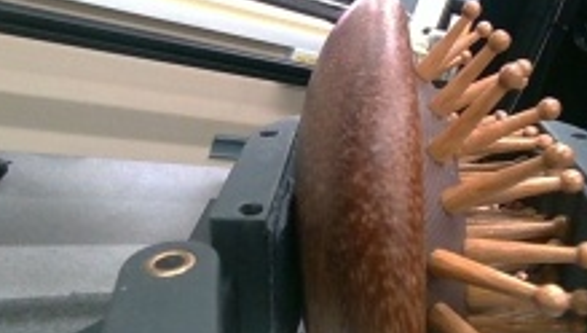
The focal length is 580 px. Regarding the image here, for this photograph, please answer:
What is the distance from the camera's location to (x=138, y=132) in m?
1.390

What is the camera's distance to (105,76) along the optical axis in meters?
1.284

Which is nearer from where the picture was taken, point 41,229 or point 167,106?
point 167,106

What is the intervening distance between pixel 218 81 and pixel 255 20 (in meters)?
0.175

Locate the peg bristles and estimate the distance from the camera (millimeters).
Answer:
(515, 253), 85 millimeters

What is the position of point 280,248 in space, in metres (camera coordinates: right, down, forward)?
(-0.002, 0.011, 0.082)

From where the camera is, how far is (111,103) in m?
1.324

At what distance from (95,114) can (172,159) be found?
0.221 meters

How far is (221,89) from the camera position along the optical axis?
4.609ft

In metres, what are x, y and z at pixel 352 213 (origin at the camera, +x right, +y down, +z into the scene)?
(0.008, 0.006, 0.072)

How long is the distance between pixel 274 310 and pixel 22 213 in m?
1.718

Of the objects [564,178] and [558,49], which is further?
[558,49]

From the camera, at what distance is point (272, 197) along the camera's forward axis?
0.277ft

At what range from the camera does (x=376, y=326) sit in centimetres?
7.0

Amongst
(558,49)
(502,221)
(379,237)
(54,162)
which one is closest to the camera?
(379,237)

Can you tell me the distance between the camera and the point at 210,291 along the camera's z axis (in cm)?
6.9

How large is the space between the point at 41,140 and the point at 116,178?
634 mm

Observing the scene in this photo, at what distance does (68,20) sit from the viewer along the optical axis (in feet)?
2.993
